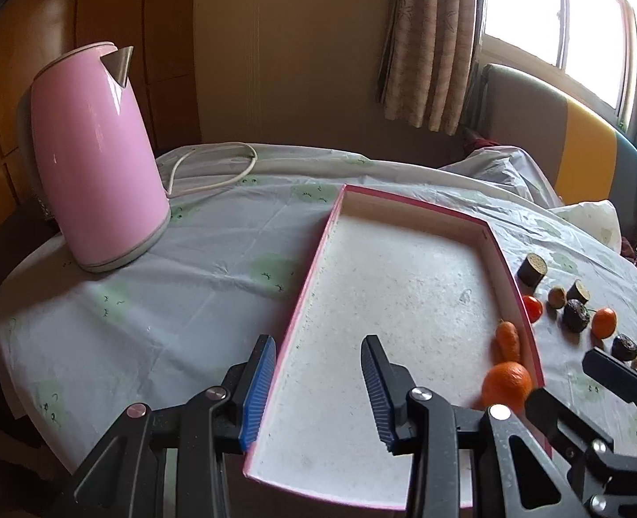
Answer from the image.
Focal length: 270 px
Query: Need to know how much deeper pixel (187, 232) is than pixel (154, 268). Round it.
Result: Pixel (187, 232) sits 4 cm further back.
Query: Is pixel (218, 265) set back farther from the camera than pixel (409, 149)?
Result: No
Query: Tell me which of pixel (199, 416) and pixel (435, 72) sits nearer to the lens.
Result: Pixel (199, 416) is nearer.
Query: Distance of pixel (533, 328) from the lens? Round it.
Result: It's 21 cm away.
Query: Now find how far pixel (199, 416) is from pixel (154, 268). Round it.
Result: About 23 cm, straight-line.
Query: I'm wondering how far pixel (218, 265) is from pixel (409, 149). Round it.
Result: Approximately 118 cm.
